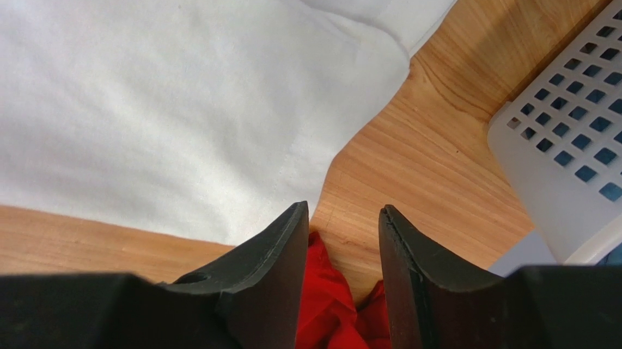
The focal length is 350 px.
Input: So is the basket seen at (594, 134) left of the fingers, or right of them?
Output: Right
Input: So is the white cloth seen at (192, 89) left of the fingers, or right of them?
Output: Left
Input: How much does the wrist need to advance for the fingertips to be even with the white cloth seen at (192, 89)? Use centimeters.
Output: 3.4 centimeters
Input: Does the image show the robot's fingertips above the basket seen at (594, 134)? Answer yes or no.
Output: No
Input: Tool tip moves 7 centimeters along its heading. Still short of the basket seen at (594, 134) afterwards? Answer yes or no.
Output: No
